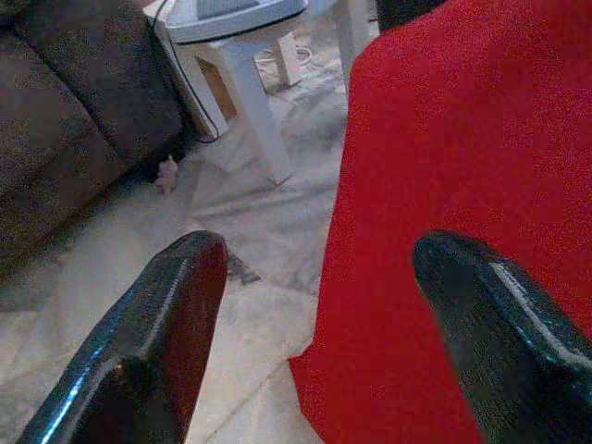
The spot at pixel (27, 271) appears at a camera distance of 34.4 inches.
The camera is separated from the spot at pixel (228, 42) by 23.2 inches.
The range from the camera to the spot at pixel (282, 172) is 33.0 inches.
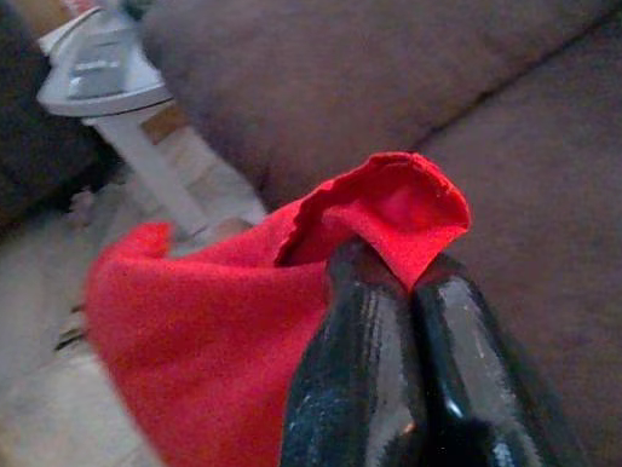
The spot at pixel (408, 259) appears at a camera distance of 3.1 inches.
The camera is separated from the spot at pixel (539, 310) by 13.7 inches.
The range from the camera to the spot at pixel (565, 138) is 16.3 inches.
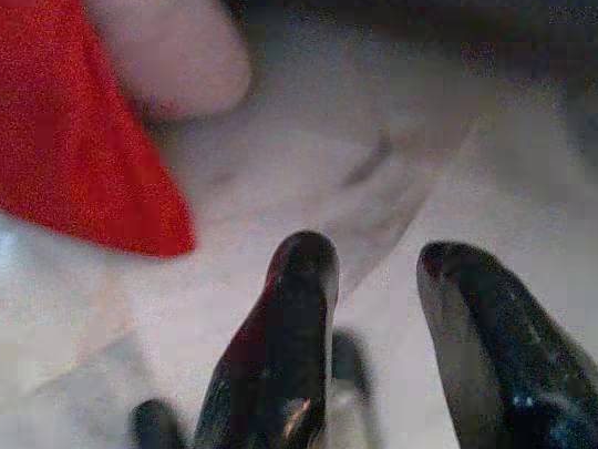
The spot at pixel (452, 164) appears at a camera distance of 25.4 inches.
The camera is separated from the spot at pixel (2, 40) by 15.5 inches.
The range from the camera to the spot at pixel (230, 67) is 23.6 inches.
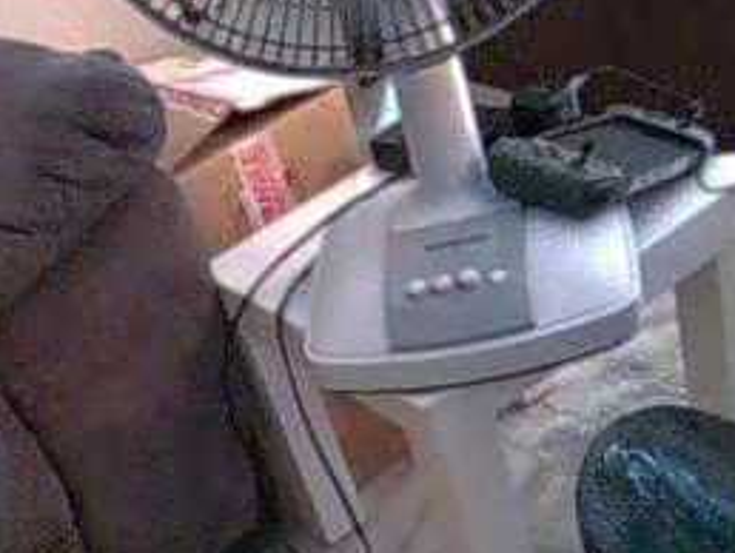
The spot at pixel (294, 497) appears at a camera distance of 45.0 inches.
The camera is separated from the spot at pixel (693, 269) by 36.0 inches.
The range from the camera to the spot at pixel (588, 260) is 32.4 inches.
